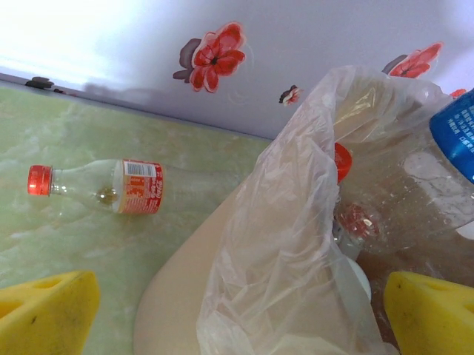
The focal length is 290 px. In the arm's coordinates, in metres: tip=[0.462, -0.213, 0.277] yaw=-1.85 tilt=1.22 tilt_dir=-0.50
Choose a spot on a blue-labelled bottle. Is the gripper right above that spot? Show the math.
Blue-labelled bottle: at (458, 129)
Going straight down, the gripper lands at: (100, 346)
Gap right in the picture ≈ 0.103 m
Gap up in the picture ≈ 0.079 m
Picture right, in the arm's axes = (cos(yaw), sin(yaw)) = (cos(-1.85), sin(-1.85)) = (-0.276, -0.961)
Picture up, in the arm's axes = (-sin(yaw), cos(yaw)) = (0.961, -0.276)
Move = gap right × picture right + gap up × picture up = 0.103 × (-0.276, -0.961) + 0.079 × (0.961, -0.276) = (0.047, -0.121) m
Target = tip + move = (0.462, -0.213) + (0.047, -0.121) = (0.509, -0.334) m
Distance to move = √(0.047² + (-0.121)²) = 0.130 m
Lined up (within 0.02 m)? 0.130 ≥ 0.02, so no
